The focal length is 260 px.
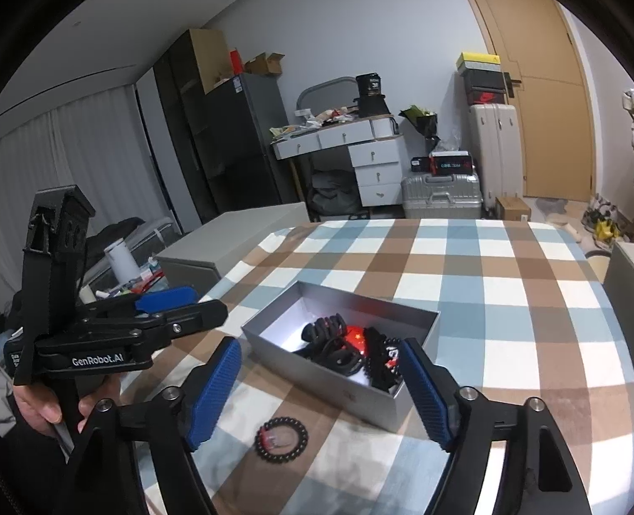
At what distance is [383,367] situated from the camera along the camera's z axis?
0.221 m

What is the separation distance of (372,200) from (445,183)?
0.615 meters

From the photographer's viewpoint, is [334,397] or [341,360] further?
[341,360]

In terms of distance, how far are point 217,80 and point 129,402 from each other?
8.711 feet

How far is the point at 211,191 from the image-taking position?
8.256 feet

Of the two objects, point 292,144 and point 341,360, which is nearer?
point 341,360

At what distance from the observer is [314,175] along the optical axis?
2.100 meters

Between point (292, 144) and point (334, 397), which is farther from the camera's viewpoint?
point (292, 144)

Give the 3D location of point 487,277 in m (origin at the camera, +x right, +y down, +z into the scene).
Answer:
(0.249, 0.026, 0.315)

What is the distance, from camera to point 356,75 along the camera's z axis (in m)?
1.700

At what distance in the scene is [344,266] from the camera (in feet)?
1.489

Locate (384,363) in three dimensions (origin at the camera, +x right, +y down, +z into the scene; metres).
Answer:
(0.065, 0.101, 0.225)

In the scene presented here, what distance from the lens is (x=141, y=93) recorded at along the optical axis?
2136 millimetres

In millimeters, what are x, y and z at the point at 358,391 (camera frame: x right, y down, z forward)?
(31, 99, 170)

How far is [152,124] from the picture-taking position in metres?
2.336

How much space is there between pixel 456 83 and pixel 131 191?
11.778 feet

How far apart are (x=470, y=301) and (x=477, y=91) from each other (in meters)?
1.587

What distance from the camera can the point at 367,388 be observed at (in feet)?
0.527

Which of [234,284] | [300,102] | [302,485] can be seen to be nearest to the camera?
[302,485]

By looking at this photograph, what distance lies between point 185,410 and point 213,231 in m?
0.773

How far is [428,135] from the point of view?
1.600m

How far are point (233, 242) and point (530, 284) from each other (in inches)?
23.99

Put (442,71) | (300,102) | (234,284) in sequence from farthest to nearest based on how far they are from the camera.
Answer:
1. (300,102)
2. (442,71)
3. (234,284)
